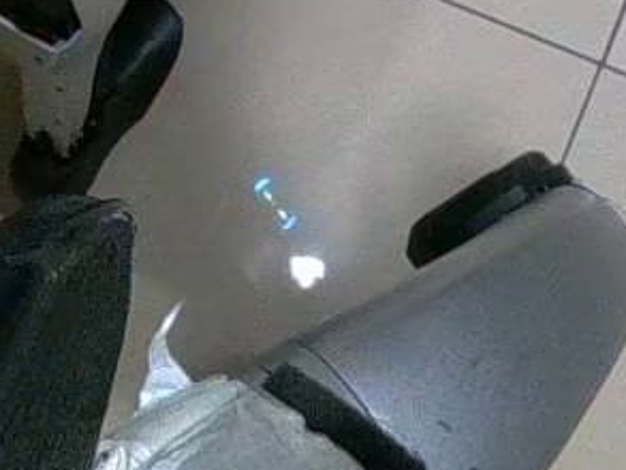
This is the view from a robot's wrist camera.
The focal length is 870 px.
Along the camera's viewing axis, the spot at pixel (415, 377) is 20.2 cm out.
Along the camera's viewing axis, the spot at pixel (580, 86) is 65.0 cm out.
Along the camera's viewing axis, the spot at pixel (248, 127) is 67.0 cm out.
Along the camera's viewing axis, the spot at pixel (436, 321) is 21.6 cm out.
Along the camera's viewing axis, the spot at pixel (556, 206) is 29.3 cm out.
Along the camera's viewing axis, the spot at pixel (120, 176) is 68.0 cm out.
